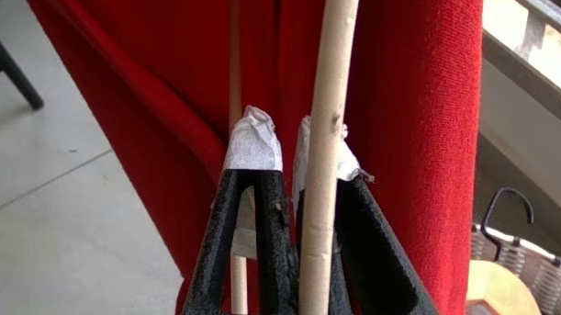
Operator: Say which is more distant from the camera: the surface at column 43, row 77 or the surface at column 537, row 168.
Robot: The surface at column 43, row 77, I'd say.
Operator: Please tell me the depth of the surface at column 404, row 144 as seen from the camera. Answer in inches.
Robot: I'd estimate 5.6 inches.
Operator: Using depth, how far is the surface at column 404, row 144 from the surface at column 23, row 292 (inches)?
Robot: Around 38.2 inches.
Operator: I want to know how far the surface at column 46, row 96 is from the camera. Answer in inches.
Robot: The surface at column 46, row 96 sits about 47.9 inches away.
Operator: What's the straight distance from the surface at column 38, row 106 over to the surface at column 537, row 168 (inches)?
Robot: I'd say 36.6 inches.
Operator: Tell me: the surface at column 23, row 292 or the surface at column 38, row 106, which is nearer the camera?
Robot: That's the surface at column 23, row 292.
